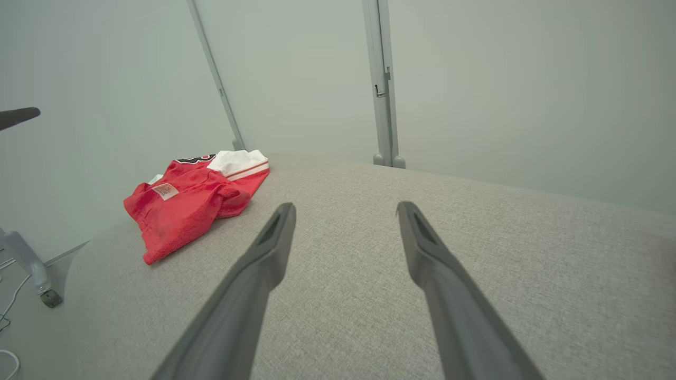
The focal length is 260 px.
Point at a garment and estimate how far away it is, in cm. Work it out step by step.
Location: (179, 202)
Opposite edges: (139, 225), (262, 155)
Span in pixels = sqrt((262 - 139)**2 + (225 - 155)**2) = 142 px
Real span ~ 23.9 cm
Depth = focal length * real span / span in pixels = 260 * 23.9 / 142 = 43.8 cm
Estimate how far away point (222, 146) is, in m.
1.312
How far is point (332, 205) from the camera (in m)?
0.344
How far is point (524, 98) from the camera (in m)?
0.512
